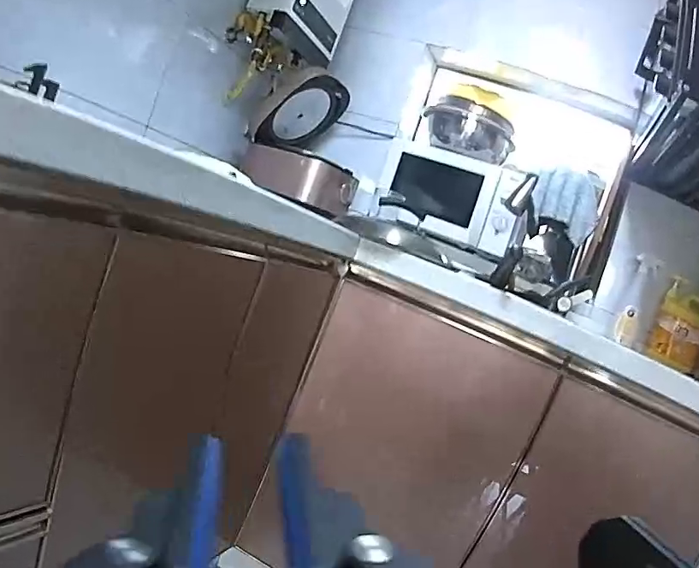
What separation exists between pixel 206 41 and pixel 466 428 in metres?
1.075

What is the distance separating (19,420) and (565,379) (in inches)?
32.52

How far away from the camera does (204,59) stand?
121.7 centimetres

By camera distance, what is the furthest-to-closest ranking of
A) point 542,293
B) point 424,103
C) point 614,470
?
point 424,103
point 542,293
point 614,470

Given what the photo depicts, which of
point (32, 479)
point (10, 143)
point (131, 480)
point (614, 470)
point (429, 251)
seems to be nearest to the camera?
point (10, 143)

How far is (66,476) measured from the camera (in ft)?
1.522

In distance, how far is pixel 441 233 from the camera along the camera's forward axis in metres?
1.453

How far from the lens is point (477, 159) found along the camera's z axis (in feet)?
4.840

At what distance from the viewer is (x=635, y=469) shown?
31.84 inches

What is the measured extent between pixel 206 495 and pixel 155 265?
1.386 ft

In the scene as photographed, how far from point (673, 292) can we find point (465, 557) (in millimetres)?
881

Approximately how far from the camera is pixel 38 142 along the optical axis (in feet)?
1.000

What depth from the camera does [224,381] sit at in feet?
2.369

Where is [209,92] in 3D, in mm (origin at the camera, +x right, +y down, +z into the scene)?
(-351, -507, 1282)

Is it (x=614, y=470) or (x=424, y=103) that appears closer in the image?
(x=614, y=470)

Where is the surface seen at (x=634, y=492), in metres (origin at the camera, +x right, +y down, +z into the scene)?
(0.537, 0.359, 0.804)

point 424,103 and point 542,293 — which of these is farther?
point 424,103

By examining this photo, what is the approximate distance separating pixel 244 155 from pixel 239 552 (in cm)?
102.3

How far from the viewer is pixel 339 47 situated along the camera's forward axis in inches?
63.44

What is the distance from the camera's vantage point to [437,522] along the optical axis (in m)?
0.910

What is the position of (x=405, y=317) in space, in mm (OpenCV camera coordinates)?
(104, 60, 956)

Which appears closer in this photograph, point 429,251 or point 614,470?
point 614,470

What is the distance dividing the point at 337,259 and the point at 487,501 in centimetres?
52.4
